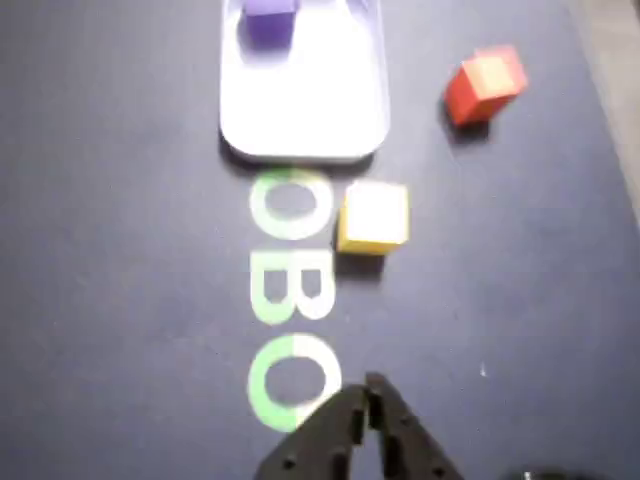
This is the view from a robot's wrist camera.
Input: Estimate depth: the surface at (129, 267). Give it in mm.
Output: approx. 138 mm
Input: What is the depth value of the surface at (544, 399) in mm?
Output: approx. 166 mm
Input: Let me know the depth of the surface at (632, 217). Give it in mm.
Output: approx. 197 mm
